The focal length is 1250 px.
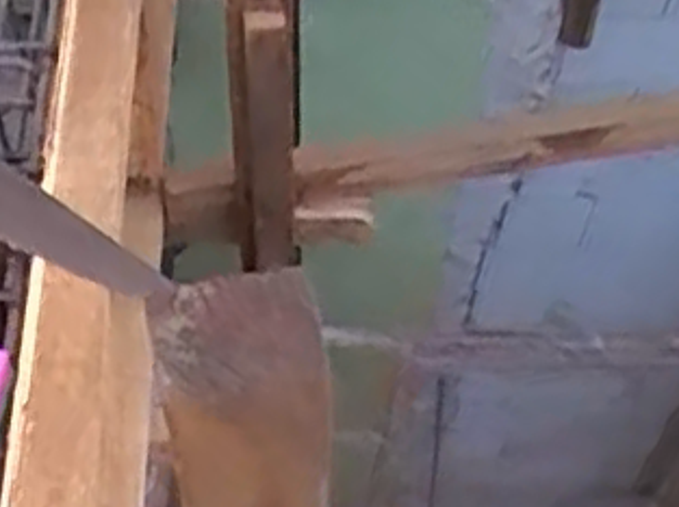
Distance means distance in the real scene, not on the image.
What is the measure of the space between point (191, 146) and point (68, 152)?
889 millimetres

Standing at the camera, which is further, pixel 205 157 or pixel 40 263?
pixel 205 157

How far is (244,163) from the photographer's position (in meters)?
1.393

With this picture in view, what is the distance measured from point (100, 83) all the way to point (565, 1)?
1291 mm

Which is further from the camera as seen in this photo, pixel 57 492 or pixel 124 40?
pixel 124 40

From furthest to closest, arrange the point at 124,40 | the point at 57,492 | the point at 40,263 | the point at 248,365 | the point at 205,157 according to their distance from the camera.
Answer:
the point at 205,157 → the point at 124,40 → the point at 40,263 → the point at 57,492 → the point at 248,365

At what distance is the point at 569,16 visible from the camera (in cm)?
224.1

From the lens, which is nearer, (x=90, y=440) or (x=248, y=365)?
(x=248, y=365)

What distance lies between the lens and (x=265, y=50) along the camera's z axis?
4.050 feet

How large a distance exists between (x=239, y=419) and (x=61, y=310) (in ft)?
1.695

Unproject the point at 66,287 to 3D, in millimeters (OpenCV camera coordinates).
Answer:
(-220, 27, 998)

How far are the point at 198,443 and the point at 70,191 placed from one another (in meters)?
0.595

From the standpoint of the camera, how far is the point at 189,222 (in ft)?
4.879

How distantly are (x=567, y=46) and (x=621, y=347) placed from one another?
23.93 inches

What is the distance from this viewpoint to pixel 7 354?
0.975m

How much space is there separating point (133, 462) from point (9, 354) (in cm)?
34.9

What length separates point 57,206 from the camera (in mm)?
1043

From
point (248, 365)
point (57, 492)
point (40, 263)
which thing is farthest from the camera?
point (40, 263)

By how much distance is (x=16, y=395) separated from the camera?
37.34 inches

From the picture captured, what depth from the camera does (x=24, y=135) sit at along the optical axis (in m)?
1.234

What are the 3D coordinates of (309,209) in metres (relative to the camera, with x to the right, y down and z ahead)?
(-0.038, -0.054, 1.537)

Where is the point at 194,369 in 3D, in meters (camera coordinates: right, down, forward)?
(-0.057, 0.045, 0.487)

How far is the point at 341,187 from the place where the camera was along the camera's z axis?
150.6 centimetres
